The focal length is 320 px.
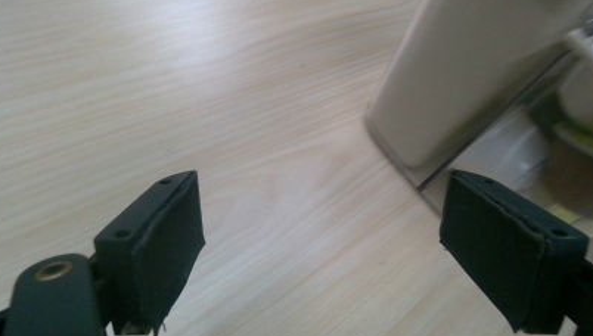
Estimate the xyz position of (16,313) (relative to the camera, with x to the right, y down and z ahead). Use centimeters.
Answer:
(-4.5, 2.3, 5.0)

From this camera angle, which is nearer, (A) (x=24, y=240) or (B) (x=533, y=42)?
(B) (x=533, y=42)

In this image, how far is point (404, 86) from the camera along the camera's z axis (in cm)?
19.1

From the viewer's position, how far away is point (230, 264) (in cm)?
16.9

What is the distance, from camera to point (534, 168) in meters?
0.16

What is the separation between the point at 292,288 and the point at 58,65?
21.5cm

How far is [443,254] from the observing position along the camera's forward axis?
0.645 feet

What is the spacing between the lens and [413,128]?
197mm

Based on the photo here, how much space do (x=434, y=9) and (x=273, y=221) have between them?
0.14m

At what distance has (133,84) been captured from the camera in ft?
0.72

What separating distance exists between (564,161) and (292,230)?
139mm

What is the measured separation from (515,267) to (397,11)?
34.3 cm

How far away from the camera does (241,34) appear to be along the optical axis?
10.58 inches

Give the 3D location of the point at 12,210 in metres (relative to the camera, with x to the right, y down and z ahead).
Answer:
(-0.147, 0.022, 0.162)

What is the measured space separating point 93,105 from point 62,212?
0.248ft

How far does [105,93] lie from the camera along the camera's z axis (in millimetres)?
211

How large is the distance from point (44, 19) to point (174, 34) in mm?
94

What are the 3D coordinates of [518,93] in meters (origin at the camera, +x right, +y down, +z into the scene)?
(0.095, -0.032, 0.138)

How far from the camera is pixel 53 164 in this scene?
0.586 feet

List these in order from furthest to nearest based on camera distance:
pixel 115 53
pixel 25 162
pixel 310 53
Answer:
pixel 310 53
pixel 115 53
pixel 25 162

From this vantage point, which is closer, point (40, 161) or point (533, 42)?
point (533, 42)

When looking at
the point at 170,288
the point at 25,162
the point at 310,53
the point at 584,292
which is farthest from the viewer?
the point at 310,53

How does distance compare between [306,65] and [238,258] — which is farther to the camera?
[306,65]
